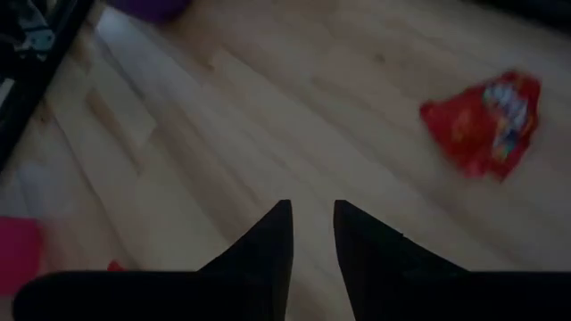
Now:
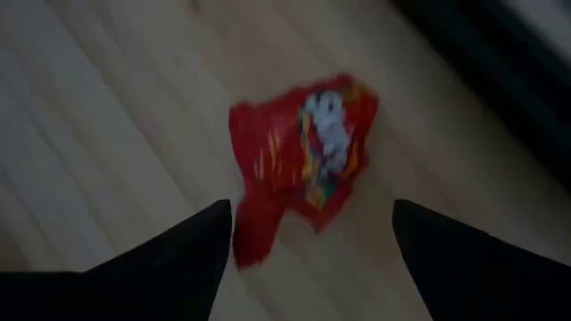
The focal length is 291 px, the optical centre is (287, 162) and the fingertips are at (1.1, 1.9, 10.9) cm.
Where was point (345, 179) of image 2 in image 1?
[524, 134]
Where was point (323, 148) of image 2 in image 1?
[507, 114]
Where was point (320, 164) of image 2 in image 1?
[509, 122]
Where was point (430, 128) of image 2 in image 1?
out of view
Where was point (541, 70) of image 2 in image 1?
out of view
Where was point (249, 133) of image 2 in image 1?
[440, 117]
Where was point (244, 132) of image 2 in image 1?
[436, 117]
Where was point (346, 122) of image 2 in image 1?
[519, 98]
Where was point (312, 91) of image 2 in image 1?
[485, 85]
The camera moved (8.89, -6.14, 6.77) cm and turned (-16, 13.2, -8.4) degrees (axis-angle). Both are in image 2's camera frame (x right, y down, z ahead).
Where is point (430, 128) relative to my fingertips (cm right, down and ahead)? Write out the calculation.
Match in image 1: out of view, so can't triangulate
Depth: about 12.1 cm
Right of the camera = (x - centre x) * depth / focal length = (430 - 287) * 12.1 / 291 = 5.9 cm
Down from the camera = (y - centre y) * depth / focal length = (128 - 162) * 12.1 / 291 = -1.4 cm
Offset = (right, down, depth) - fingertips = (5.9, -1.4, 12.1) - (1.1, 1.9, 10.9) = (4.8, -3.3, 1.2) cm
Would closing now pinch that exact spot? no
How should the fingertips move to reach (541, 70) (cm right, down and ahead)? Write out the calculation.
Match in image 1: out of view, so can't triangulate
Depth: about 10.5 cm
Right of the camera = (x - centre x) * depth / focal length = (541 - 287) * 10.5 / 291 = 9.2 cm
Down from the camera = (y - centre y) * depth / focal length = (70 - 162) * 10.5 / 291 = -3.3 cm
Offset = (right, down, depth) - fingertips = (9.2, -3.3, 10.5) - (1.1, 1.9, 10.9) = (8.1, -5.2, -0.4) cm
Would closing now pinch that exact spot? no
